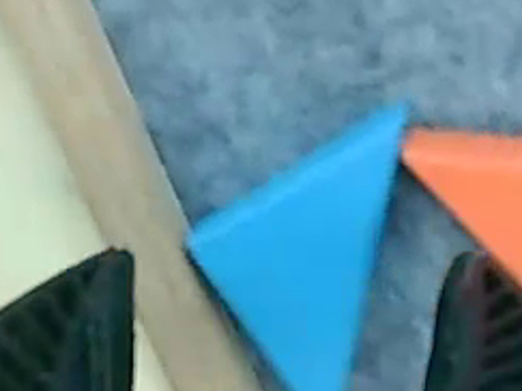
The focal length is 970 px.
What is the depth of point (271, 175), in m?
0.13
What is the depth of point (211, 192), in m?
0.14
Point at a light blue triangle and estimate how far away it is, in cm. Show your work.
Position in the image: (286, 256)
Edges: (193, 229), (371, 270)
Span in pixels = √((371 - 193)² + (270 - 229)²) = 183 px
Real span ≈ 2.4 cm
Depth = focal length × real span / span in pixels = 970 × 2.4 / 183 = 12.7 cm
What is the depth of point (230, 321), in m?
0.14
